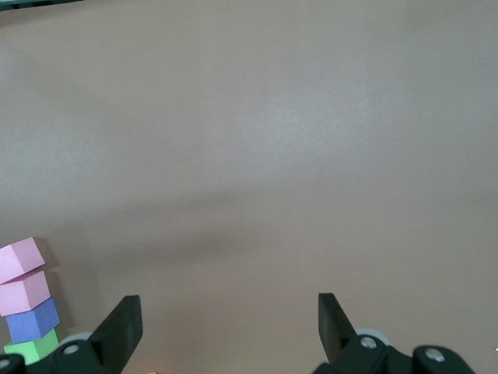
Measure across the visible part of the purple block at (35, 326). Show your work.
Real size ≈ 5.8 cm
Opposite edges: (29, 311), (40, 337)
Apparent size = √((40 − 29)² + (337 − 311)²) = 28 px
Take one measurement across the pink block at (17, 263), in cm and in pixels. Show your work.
Real size ≈ 6.1 cm
Opposite edges: (8, 245), (23, 274)
Apparent size = √((23 − 8)² + (274 − 245)²) = 33 px
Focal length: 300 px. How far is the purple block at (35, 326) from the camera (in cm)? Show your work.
Depth = focal length × real size ÷ apparent size = 300 × 5.8 ÷ 28 = 62.1 cm
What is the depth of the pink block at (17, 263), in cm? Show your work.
Depth = focal length × real size ÷ apparent size = 300 × 6.1 ÷ 33 = 55.5 cm
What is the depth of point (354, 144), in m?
0.60
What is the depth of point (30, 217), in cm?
63.4
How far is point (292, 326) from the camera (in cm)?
65.2
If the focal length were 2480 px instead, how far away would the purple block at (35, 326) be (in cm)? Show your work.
Depth = focal length × real size ÷ apparent size = 2480 × 5.8 ÷ 28 = 513.7 cm
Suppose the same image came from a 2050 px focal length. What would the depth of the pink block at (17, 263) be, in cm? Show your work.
Depth = focal length × real size ÷ apparent size = 2050 × 6.1 ÷ 33 = 378.9 cm
